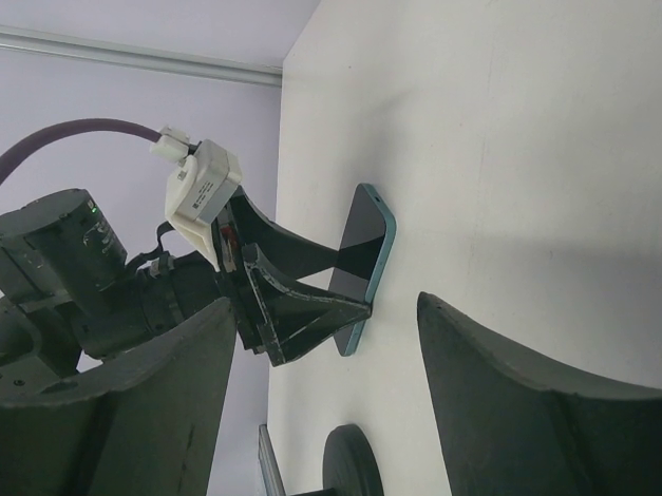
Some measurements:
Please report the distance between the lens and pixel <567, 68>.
15.9 cm.

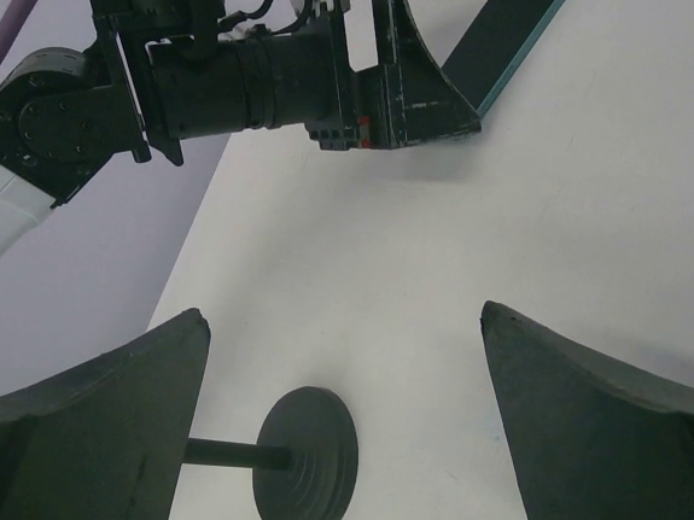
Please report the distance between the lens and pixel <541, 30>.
34.3 cm.

